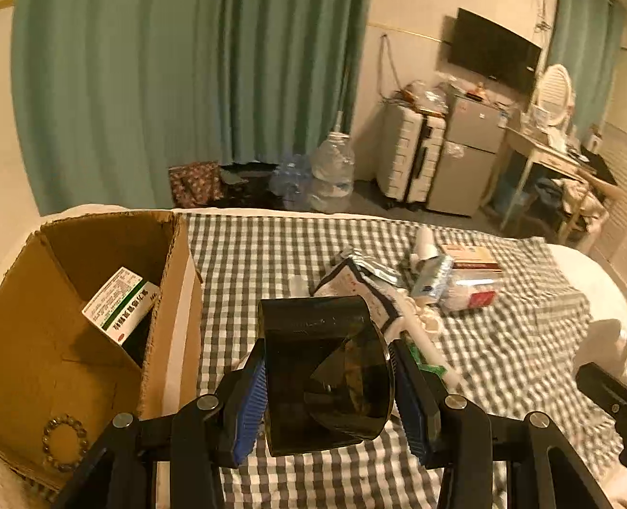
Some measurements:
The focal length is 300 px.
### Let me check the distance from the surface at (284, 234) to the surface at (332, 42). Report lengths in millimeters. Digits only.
1720

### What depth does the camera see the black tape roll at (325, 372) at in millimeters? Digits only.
101

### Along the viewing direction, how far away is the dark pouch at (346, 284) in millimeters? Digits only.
378

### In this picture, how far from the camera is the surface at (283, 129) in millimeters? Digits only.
1943

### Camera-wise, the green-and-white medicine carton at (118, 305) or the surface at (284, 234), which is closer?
green-and-white medicine carton at (118, 305)

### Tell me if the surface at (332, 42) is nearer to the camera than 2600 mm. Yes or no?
yes

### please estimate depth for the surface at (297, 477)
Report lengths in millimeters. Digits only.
227

